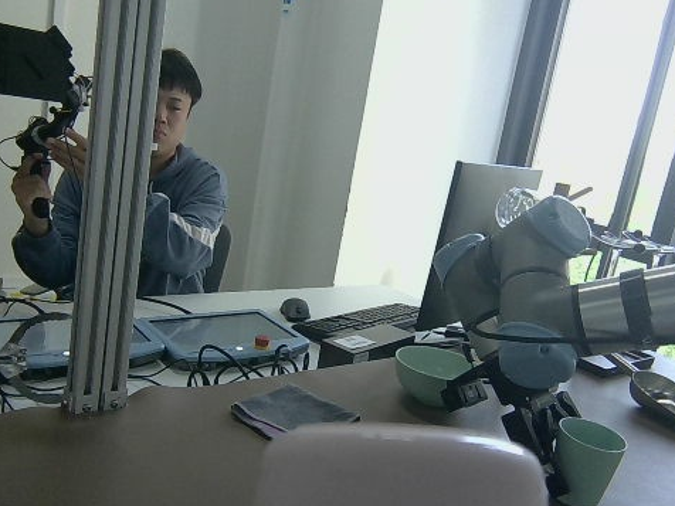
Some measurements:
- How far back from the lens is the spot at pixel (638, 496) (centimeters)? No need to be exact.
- Its depth is about 79 centimeters.
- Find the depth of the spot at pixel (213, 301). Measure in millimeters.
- Around 1587 millimeters.
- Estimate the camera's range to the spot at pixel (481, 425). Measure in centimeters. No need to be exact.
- It's about 91 centimeters away.
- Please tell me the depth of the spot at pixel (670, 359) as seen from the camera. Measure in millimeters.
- Around 1417 millimeters.
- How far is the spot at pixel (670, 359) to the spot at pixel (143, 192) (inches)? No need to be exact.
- Roughly 47 inches in a straight line.
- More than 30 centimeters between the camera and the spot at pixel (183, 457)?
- Yes
